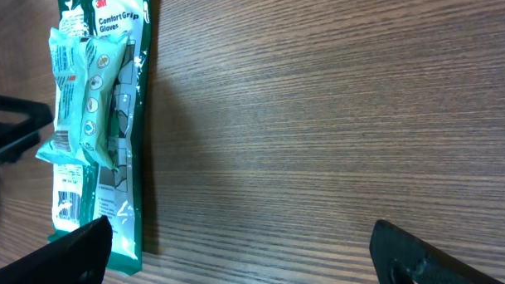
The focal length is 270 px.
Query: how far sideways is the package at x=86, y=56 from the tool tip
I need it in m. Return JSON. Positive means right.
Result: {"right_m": -0.134}
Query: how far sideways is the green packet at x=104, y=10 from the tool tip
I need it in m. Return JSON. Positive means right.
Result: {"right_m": -0.127}
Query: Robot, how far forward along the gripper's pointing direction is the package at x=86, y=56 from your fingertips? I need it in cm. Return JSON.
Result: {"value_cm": 16.4}
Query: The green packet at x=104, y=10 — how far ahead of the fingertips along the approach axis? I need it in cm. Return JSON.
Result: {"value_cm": 19.9}
